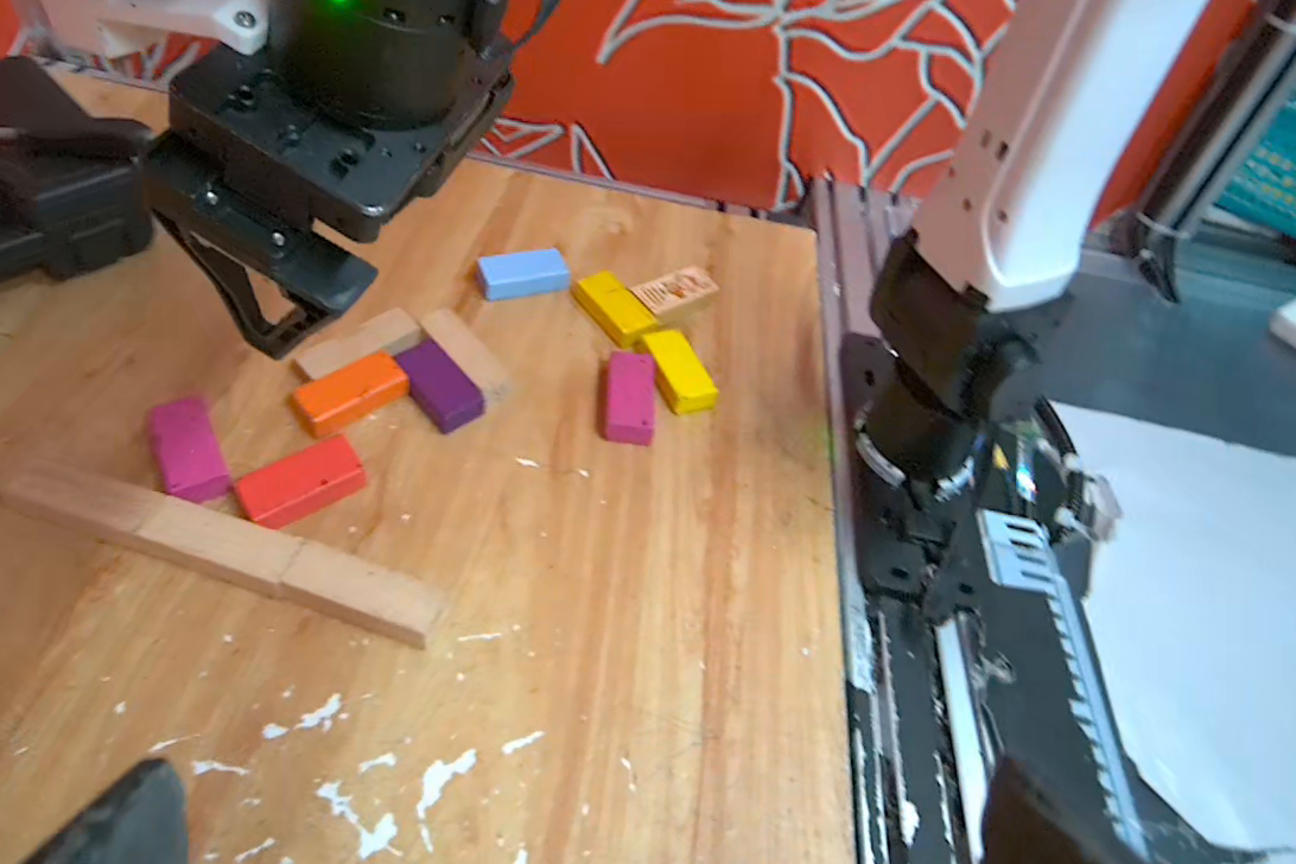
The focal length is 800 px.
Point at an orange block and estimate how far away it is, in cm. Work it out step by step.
Location: (368, 385)
Edges: (301, 418), (401, 368)
Apparent size = √((401 − 301)² + (418 − 368)²) = 112 px
Real size ≈ 6.3 cm
Depth = focal length × real size / apparent size = 800 × 6.3 / 112 = 45.0 cm
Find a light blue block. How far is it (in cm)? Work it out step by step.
Location: (534, 271)
Edges: (482, 280), (568, 267)
Apparent size = √((568 − 482)² + (280 − 267)²) = 87 px
Real size ≈ 6.3 cm
Depth = focal length × real size / apparent size = 800 × 6.3 / 87 = 57.9 cm
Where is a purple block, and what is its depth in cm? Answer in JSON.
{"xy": [446, 394], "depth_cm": 47.6}
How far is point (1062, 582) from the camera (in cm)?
45.4
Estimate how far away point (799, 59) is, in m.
0.69
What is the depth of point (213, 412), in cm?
46.3
